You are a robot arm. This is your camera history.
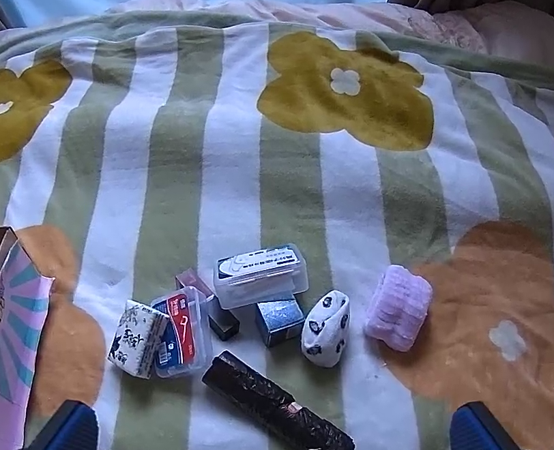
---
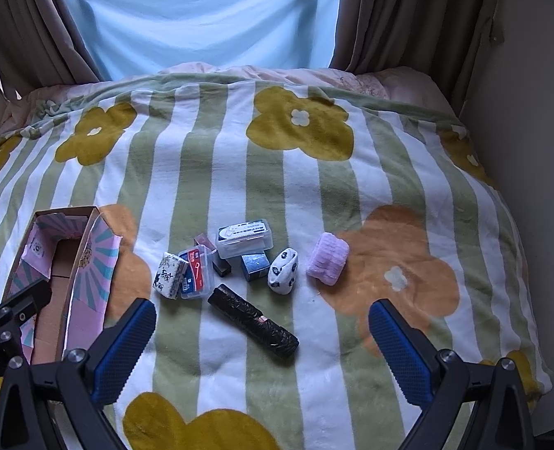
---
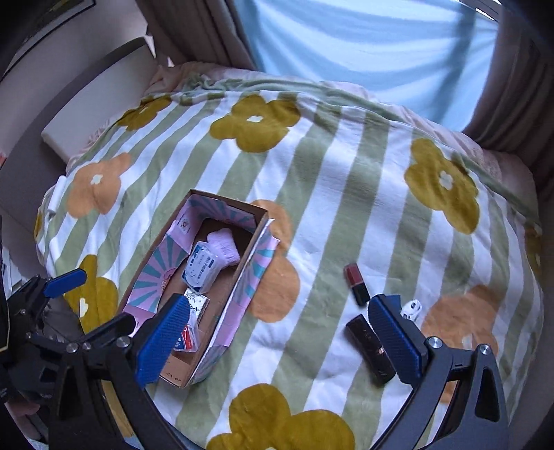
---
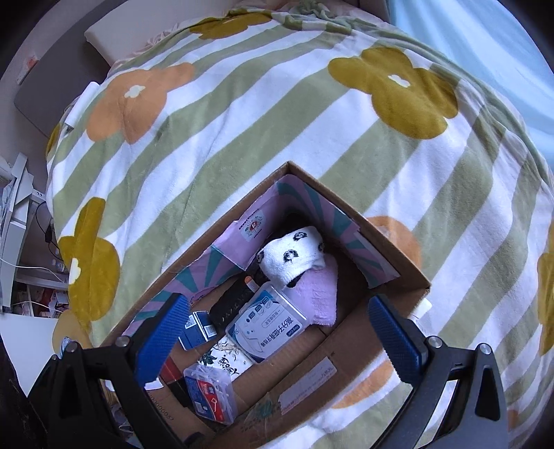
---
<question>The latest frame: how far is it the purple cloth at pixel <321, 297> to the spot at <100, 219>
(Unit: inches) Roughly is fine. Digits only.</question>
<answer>15</answer>
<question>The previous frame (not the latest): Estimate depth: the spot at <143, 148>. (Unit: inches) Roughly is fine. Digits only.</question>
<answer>22</answer>
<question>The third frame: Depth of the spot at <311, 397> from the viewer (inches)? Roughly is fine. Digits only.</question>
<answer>11</answer>
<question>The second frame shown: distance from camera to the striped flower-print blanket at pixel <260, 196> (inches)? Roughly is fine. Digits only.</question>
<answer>18</answer>
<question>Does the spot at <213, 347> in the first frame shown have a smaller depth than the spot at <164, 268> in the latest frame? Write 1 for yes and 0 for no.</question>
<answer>0</answer>
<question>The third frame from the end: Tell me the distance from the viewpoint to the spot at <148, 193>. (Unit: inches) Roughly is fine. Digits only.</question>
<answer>18</answer>
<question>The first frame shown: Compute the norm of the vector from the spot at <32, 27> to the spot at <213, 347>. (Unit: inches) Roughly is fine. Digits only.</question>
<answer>32</answer>
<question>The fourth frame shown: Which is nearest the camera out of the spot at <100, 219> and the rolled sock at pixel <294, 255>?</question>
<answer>rolled sock at pixel <294, 255></answer>
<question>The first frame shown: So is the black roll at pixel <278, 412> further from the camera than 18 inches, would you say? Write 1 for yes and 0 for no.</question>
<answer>0</answer>
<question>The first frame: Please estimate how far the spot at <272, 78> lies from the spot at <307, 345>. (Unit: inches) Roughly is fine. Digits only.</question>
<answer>16</answer>
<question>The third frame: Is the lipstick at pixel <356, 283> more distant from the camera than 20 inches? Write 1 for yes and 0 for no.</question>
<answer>0</answer>
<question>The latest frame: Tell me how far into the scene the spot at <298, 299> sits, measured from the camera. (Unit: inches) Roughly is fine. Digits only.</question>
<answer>8</answer>
